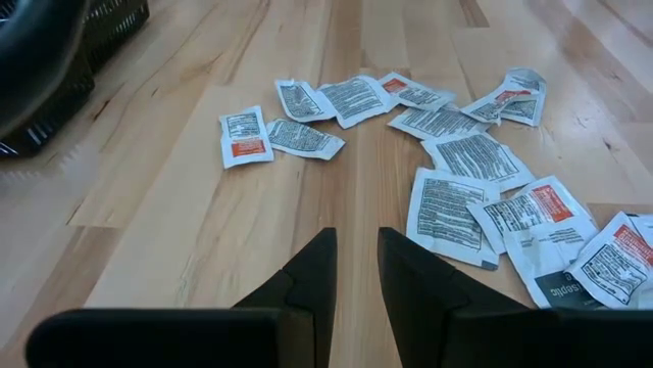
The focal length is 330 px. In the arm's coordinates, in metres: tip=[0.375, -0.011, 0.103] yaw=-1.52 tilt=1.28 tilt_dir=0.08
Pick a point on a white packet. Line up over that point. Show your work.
White packet: at (443, 229)
Where the gripper would land: (361, 338)
Offset right in the image ~ 0.048 m
Offset up in the image ~ 0.053 m
Image right, in the arm's axes = (cos(yaw), sin(yaw)) = (cos(-1.52), sin(-1.52)) = (0.051, -0.999)
Image up, in the arm's axes = (-sin(yaw), cos(yaw)) = (0.999, 0.051)
Move = offset right * image right + offset up * image up = 0.048 * (0.051, -0.999) + 0.053 * (0.999, 0.051) = (0.055, -0.045) m
Target = tip + move = (0.375, -0.011) + (0.055, -0.045) = (0.430, -0.056) m
Distance to move = sqrt(0.055**2 + (-0.045)**2) = 0.071 m
Lined up to begin with (within 0.02 m)? 0.071 >= 0.02, so no
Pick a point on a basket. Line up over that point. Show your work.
Basket: at (116, 18)
Where the gripper would land: (361, 338)
Offset right in the image ~ -0.220 m
Offset up in the image ~ 0.281 m
Image right, in the arm's axes = (cos(yaw), sin(yaw)) = (cos(-1.52), sin(-1.52)) = (0.051, -0.999)
Image up, in the arm's axes = (-sin(yaw), cos(yaw)) = (0.999, 0.051)
Move = offset right * image right + offset up * image up = -0.220 * (0.051, -0.999) + 0.281 * (0.999, 0.051) = (0.269, 0.234) m
Target = tip + move = (0.375, -0.011) + (0.269, 0.234) = (0.644, 0.223) m
Distance to move = sqrt(0.269**2 + 0.234**2) = 0.357 m
Lined up to begin with (within 0.02 m)? 0.357 >= 0.02, so no
